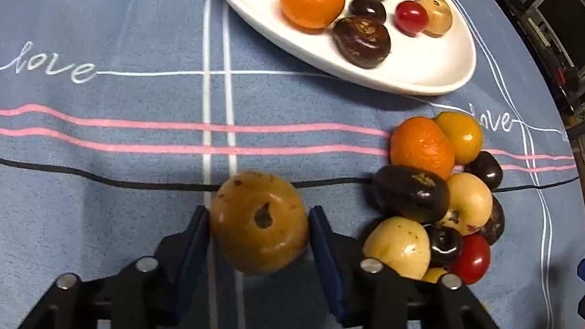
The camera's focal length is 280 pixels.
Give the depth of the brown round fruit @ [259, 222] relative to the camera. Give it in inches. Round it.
4 in

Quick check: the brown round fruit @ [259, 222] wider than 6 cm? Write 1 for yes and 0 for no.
0

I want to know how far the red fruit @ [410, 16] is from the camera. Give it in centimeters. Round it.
20 cm

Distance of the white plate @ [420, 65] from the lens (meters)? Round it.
0.20 m

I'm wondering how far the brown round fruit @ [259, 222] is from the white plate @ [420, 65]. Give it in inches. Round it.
8 in

